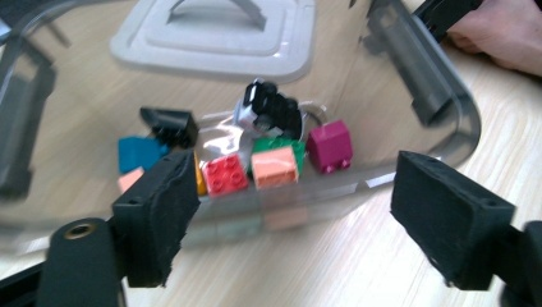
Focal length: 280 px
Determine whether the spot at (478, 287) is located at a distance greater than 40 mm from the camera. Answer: Yes
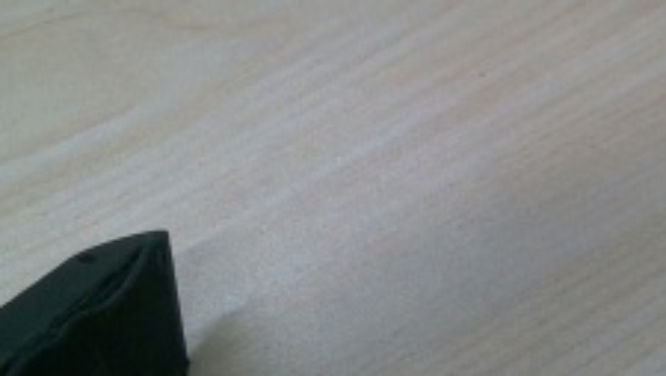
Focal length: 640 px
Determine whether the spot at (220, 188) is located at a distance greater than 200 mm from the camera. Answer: No
